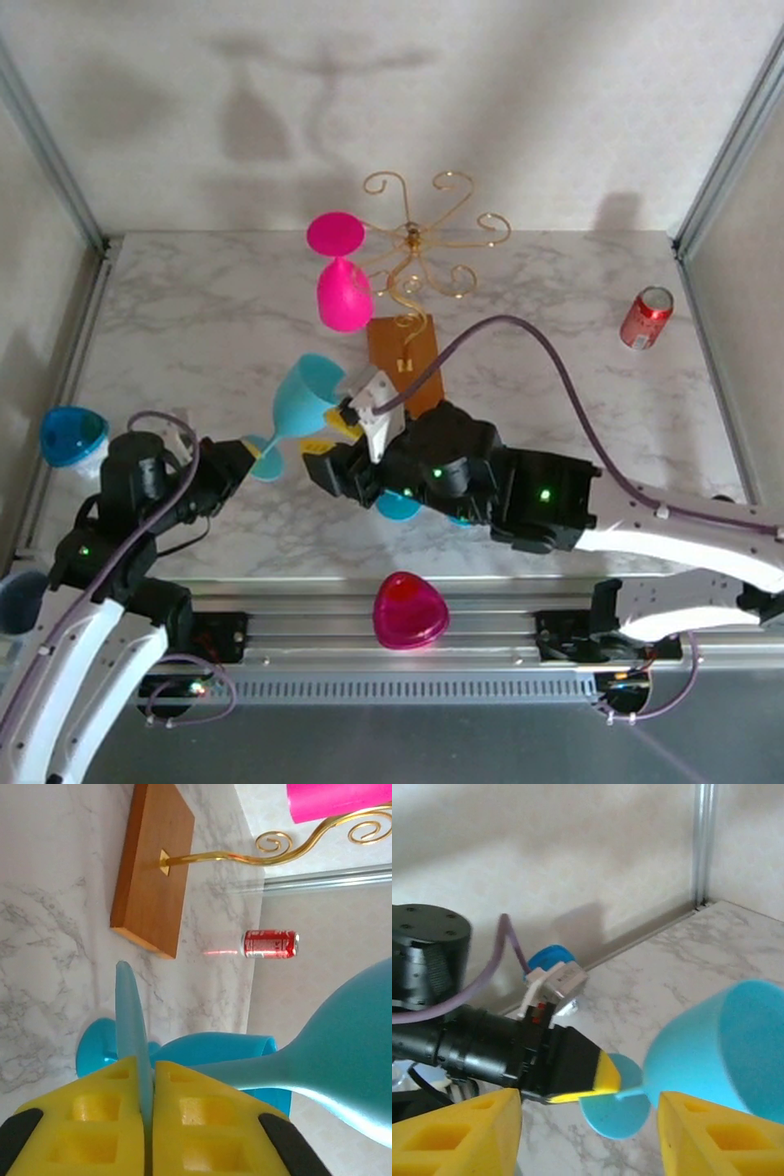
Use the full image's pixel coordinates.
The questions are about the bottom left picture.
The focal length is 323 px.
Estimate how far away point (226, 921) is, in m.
0.652
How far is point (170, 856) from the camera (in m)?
0.403
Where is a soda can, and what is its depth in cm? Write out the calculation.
Location: (269, 944)
Edges: (242, 944), (296, 944)
Span in pixels = 296 - 242 = 54 px
True span ≈ 11.4 cm
Depth = focal length · true span / span in pixels = 323 · 11.4 / 54 = 68.2 cm
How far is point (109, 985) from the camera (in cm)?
34.3
